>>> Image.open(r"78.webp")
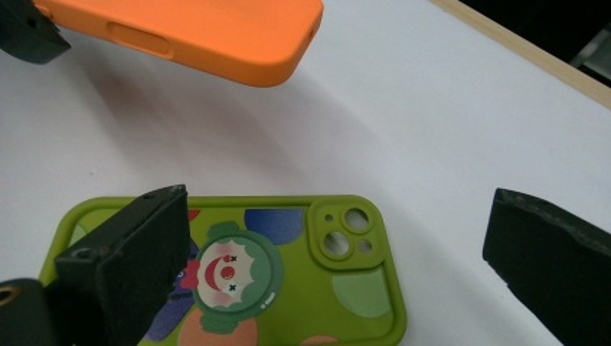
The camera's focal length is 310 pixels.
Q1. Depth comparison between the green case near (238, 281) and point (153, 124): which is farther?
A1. point (153, 124)

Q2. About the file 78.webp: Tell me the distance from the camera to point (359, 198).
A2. roughly 16.7 centimetres

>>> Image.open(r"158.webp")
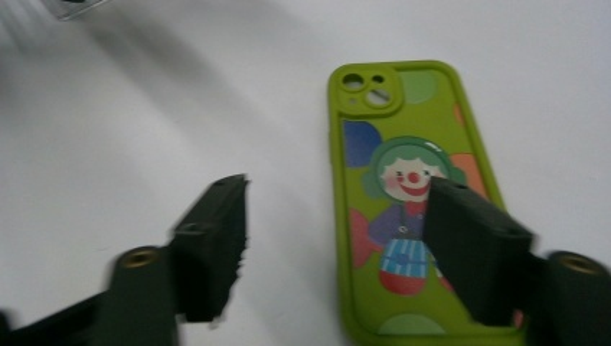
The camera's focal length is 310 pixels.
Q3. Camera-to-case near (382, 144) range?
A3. roughly 16.0 centimetres

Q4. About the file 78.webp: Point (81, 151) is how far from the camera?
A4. roughly 17.3 centimetres

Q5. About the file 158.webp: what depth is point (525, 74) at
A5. roughly 18.9 centimetres

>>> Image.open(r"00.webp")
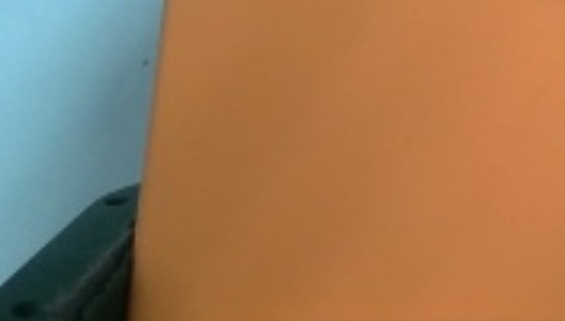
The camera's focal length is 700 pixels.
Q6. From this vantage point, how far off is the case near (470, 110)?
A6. roughly 7.2 centimetres

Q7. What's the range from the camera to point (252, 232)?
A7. roughly 7.2 centimetres

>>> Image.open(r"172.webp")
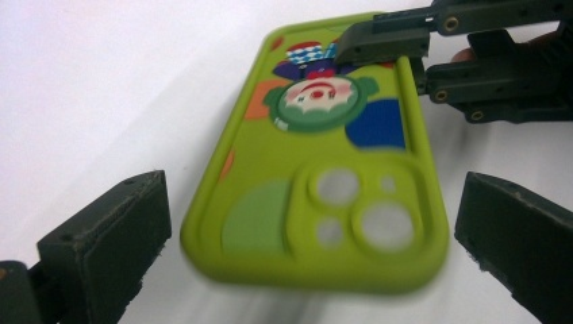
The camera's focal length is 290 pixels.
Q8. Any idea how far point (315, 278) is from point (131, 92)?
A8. roughly 19.8 centimetres

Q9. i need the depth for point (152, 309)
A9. roughly 15.4 centimetres

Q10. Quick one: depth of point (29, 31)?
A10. roughly 23.9 centimetres

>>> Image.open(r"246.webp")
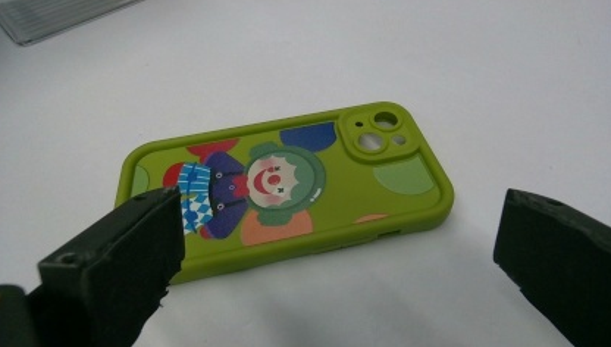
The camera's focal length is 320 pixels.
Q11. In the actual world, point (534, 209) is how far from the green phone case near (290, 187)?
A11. roughly 9.5 centimetres

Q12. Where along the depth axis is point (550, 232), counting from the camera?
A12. roughly 7.1 centimetres

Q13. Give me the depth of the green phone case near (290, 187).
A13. roughly 14.8 centimetres

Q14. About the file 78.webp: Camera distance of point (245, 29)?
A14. roughly 11.8 centimetres

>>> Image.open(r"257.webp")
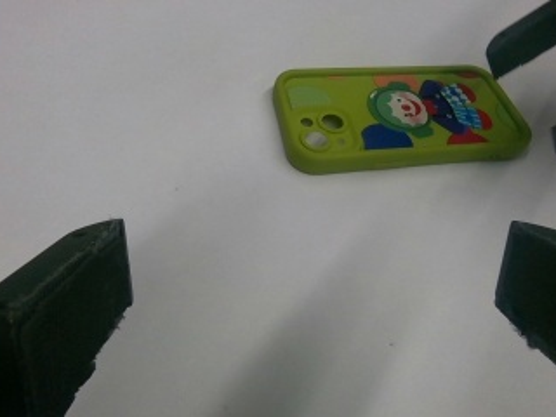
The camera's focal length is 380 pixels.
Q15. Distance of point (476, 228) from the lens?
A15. roughly 20.0 centimetres

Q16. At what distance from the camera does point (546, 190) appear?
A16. roughly 21.9 centimetres

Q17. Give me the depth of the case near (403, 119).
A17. roughly 22.3 centimetres

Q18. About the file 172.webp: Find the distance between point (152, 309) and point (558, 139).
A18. roughly 29.6 centimetres

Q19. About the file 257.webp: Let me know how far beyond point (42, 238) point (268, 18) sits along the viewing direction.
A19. roughly 11.5 centimetres

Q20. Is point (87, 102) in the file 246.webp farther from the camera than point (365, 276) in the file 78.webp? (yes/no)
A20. yes

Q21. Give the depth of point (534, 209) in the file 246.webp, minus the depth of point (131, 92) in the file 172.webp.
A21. -14.1 centimetres

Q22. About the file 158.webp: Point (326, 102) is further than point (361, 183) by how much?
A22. roughly 4.0 centimetres

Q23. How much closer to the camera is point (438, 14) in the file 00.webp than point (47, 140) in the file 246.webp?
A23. 11.6 centimetres

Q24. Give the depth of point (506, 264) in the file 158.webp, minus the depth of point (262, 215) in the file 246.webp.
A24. -7.4 centimetres

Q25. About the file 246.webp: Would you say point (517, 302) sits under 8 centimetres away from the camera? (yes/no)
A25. no

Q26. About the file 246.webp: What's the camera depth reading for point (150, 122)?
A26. roughly 19.6 centimetres

